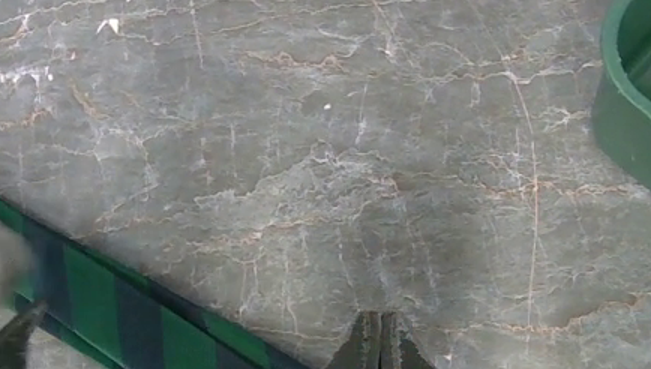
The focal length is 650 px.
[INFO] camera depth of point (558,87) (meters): 0.290
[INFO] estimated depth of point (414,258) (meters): 0.287
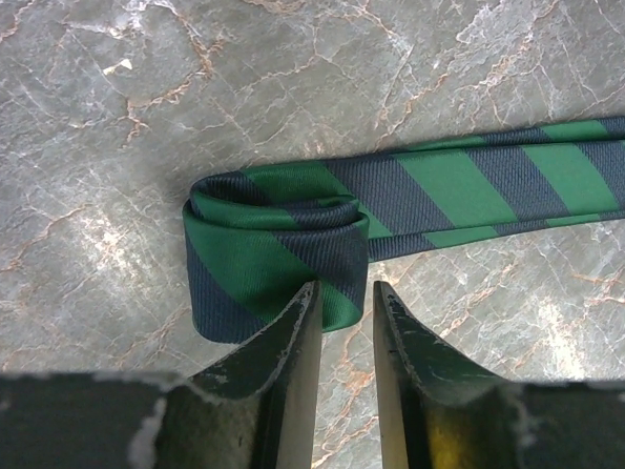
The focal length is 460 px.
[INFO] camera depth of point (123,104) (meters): 0.157
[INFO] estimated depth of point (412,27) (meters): 0.176
